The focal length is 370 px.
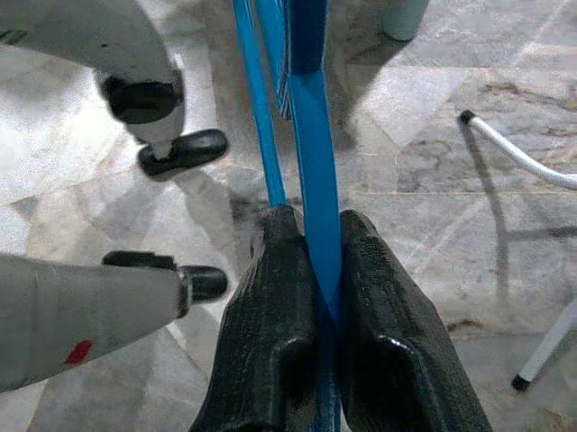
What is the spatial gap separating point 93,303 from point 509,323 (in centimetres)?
80.4

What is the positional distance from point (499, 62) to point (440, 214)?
1.331 feet

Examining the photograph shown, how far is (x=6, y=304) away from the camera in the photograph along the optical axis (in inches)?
8.11

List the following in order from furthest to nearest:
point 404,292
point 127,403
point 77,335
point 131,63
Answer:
1. point 127,403
2. point 131,63
3. point 77,335
4. point 404,292

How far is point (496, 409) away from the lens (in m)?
0.740

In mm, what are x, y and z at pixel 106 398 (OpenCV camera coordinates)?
(-344, 349, 680)

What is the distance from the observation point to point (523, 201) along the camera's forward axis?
807 millimetres

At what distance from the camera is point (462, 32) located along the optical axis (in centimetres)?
86.6

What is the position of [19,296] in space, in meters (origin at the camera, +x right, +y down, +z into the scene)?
(-0.159, 0.049, 0.213)

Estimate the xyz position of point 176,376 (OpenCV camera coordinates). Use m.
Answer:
(-0.217, 0.313, 0.691)

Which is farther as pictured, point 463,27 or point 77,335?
point 463,27

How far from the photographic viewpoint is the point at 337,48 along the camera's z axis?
2.739 feet

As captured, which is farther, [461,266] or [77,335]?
[461,266]

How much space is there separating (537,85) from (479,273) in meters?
0.476

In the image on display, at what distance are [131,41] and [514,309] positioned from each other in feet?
2.761

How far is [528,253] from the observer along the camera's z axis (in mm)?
790

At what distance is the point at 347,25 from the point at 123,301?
798 millimetres

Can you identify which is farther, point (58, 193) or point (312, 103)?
point (58, 193)

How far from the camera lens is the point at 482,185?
80.6 cm

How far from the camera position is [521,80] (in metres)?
0.856

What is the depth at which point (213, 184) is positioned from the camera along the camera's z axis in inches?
30.01

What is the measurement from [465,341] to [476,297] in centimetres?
9.4

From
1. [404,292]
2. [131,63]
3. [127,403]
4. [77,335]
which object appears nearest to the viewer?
[404,292]
